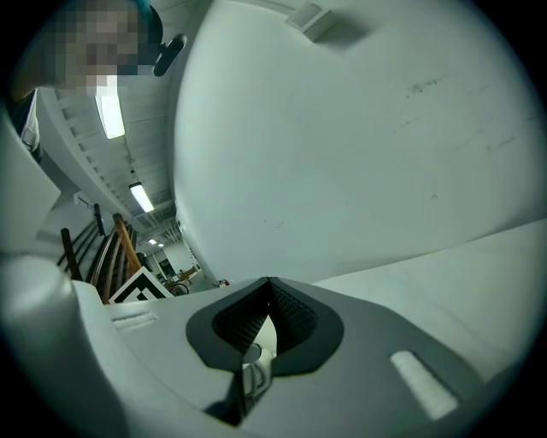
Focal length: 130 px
[request] distance camera pixel (202, 169)
Use cm.
[reply] 74.7
[request] What is the true 3D distance from pixel (310, 179) to pixel (302, 265), in cm?
[reply] 31.8
[request] how about pixel (302, 265), is it farther than 70 centimeters from the camera
[reply] no
[request] Quick one: depth of pixel (220, 233), in cm?
[reply] 97.5
[request] Which is closer: pixel (322, 138), pixel (201, 151)?
[reply] pixel (322, 138)
[request] Depth check: which is nearer the camera, pixel (310, 179) or pixel (328, 298)?
[reply] pixel (328, 298)
[request] Next, the distance between pixel (322, 138) and pixel (201, 151). Use cm.
[reply] 72.4
[request] What distance is there between pixel (328, 298) and pixel (202, 169), in cm?
[reply] 91.3
